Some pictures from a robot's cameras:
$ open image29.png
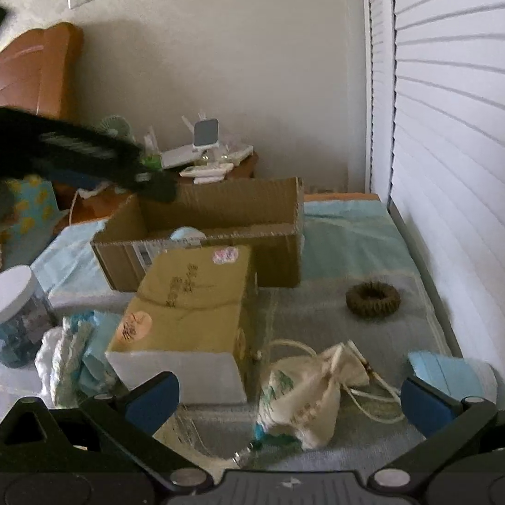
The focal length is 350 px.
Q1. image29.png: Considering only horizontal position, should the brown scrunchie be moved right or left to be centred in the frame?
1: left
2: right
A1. 1

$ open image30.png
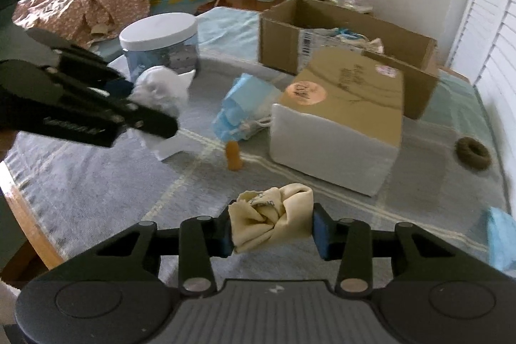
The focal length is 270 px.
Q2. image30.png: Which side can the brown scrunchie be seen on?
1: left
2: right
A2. 2

